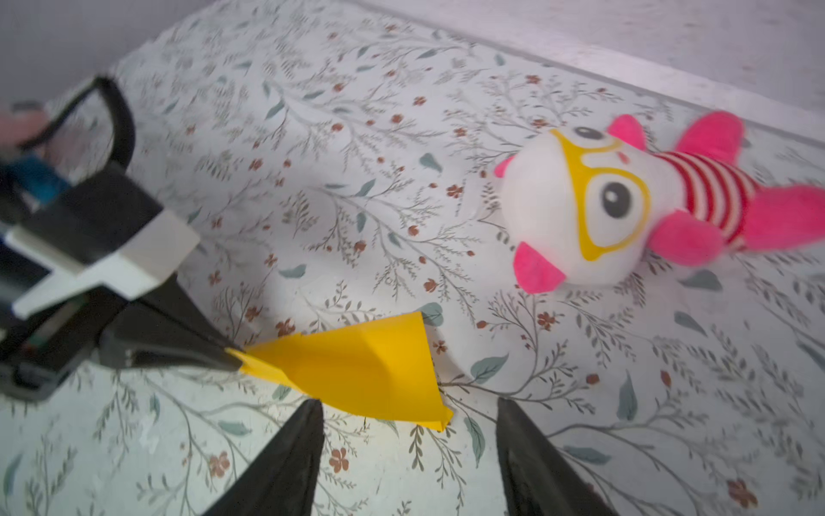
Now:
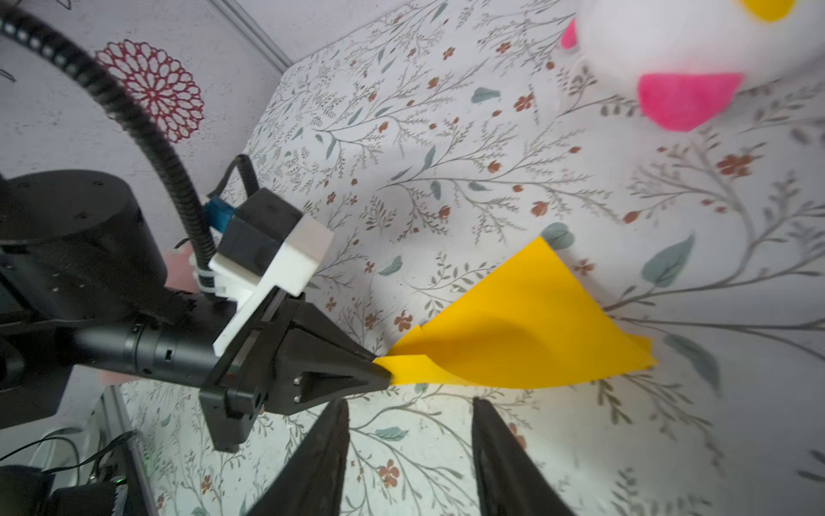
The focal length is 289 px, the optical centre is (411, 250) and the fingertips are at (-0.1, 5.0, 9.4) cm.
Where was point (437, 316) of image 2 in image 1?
[315, 336]
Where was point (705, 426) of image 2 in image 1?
[462, 484]
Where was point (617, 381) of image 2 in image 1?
[426, 438]
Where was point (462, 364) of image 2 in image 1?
[315, 383]
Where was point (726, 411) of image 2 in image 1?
[476, 478]
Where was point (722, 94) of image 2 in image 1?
[552, 282]
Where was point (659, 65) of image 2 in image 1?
[533, 241]
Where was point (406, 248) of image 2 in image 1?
[313, 261]
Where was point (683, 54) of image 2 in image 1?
[545, 246]
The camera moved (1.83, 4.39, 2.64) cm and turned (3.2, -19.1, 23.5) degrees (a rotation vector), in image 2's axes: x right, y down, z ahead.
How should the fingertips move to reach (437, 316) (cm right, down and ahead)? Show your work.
Same point in image 1: (315, 336)
Lens distortion: small
Corrected for the turn = (315, 336) rotated by (-3.2, 19.1, -23.5) degrees = (456, 362)
Shift in y = 362 - 316 = 46 px
Pixels from centre = 362 - 250 = 112 px
Depth = (focal length * move down - pixels from centre * move ahead) / shift = (289 * 4.39 - 112 * 2.64) / 46 = (1268.71 - 295.68) / 46 = 973.03 / 46 = 21.2 cm
Right of the camera ~ 2.0 cm
Down from the camera ~ 4.5 cm
Offset = (right, down, depth) - fingertips = (2.0, 4.5, 21.2) - (-0.1, 5.0, 9.4) = (2.1, -0.5, 11.8) cm
Between the fingers? no
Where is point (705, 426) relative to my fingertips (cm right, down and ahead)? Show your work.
Same point in image 1: (462, 484)
Lens distortion: small, but non-square pixels can throw off triangulation
Estimated depth ~ 12.5 cm
Right of the camera ~ 12.8 cm
Down from the camera ~ 7.1 cm
Offset = (right, down, depth) - fingertips = (12.8, 7.1, 12.5) - (-0.1, 5.0, 9.4) = (12.9, 2.1, 3.1) cm
Between the fingers? no
